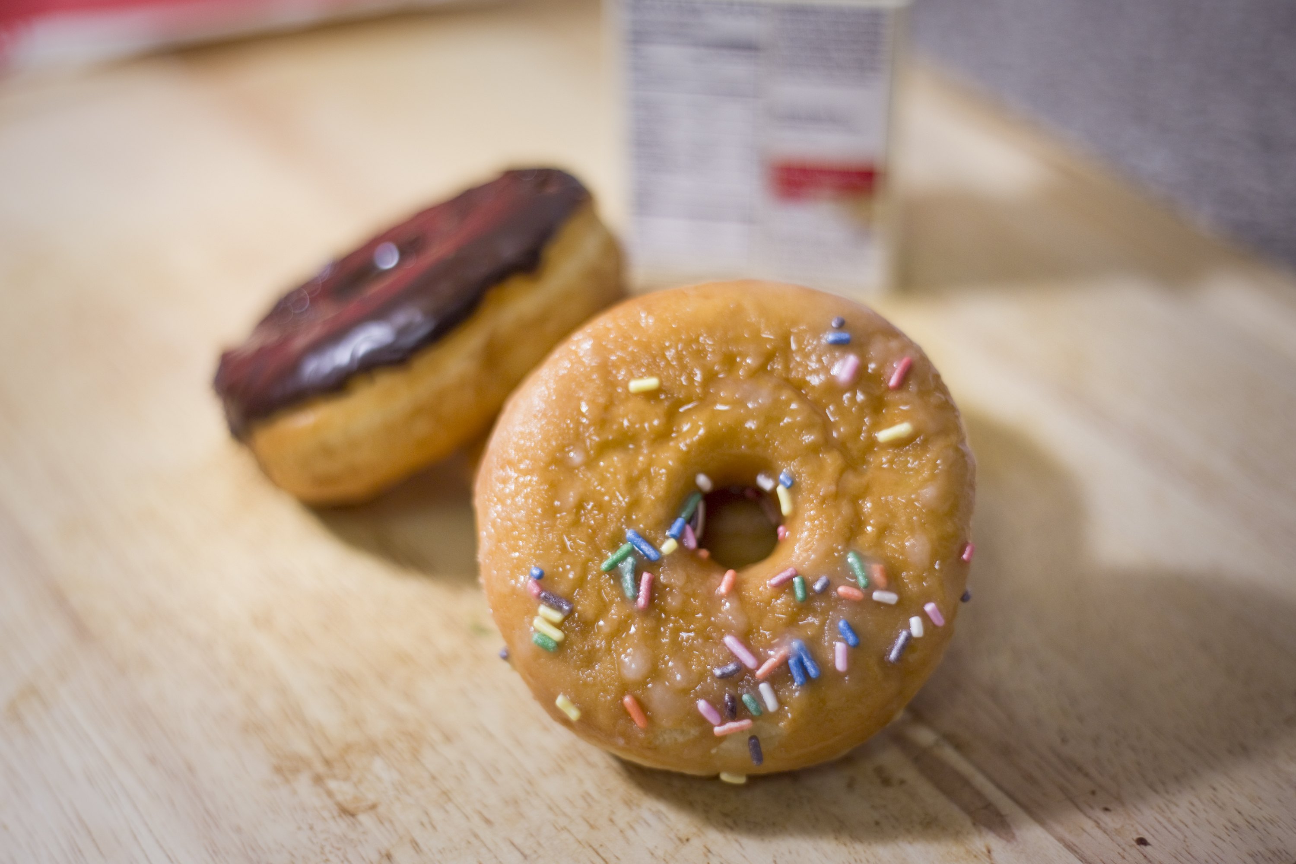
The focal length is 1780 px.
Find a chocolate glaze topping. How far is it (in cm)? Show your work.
Location: (394, 293)
Edges: (223, 399), (576, 179)
Apparent size = √((576 − 223)² + (399 − 179)²) = 416 px
True size ≈ 8.4 cm
Depth = focal length × true size ÷ apparent size = 1780 × 8.4 ÷ 416 = 35.9 cm
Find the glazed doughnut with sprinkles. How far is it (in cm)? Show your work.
Location: (727, 527)
Edges: (541, 698), (922, 353)
Apparent size = √((922 − 541)² + (698 − 353)²) = 514 px
True size ≈ 8.8 cm
Depth = focal length × true size ÷ apparent size = 1780 × 8.8 ÷ 514 = 30.5 cm
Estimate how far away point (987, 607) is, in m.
0.347
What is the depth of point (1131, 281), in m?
0.429
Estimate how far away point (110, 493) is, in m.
0.388
